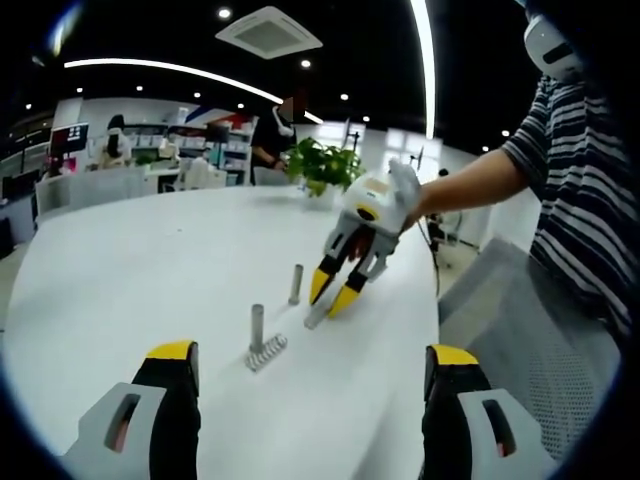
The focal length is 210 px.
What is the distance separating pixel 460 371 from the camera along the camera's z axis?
6.4cm

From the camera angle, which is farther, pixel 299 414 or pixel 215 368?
pixel 215 368

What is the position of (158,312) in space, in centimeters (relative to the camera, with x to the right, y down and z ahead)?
(-19.9, 8.2, 20.4)

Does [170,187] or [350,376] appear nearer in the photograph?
[350,376]

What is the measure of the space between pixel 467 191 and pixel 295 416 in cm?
36.1

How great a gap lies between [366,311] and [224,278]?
22.6 cm

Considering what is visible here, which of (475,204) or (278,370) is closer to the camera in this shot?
(278,370)

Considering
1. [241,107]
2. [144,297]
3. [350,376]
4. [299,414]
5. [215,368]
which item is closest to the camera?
[299,414]

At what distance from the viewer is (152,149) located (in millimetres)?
3122

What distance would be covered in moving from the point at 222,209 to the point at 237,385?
27.02 inches

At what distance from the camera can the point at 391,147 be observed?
13.906ft

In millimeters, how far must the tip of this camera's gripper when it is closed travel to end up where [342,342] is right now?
131

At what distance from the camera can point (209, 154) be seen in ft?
11.50

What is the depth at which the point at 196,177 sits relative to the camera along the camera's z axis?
247.0cm

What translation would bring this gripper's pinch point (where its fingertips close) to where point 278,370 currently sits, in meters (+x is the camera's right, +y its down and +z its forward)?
(-0.040, 0.061, 0.064)

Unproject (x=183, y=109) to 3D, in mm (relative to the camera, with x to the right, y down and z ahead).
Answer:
(-3083, -3219, 3402)

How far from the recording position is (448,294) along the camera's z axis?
34.9 centimetres

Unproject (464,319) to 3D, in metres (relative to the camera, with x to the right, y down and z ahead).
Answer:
(0.262, 0.126, 0.291)

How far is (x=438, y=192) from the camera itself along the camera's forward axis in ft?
0.90

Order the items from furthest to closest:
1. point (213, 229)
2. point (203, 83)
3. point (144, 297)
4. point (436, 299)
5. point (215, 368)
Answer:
point (203, 83) > point (213, 229) > point (436, 299) > point (144, 297) > point (215, 368)

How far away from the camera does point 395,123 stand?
13.234ft

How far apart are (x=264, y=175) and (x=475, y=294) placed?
1.54 meters

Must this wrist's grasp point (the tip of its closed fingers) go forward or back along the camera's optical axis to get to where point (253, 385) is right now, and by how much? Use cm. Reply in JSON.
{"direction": "forward", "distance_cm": 4.2}

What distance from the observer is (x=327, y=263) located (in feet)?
0.90

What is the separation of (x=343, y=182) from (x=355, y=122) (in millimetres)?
4514

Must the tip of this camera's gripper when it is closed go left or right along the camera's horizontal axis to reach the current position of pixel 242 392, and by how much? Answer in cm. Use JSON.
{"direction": "left", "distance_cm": 6.9}

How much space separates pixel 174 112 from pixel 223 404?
5.48 m
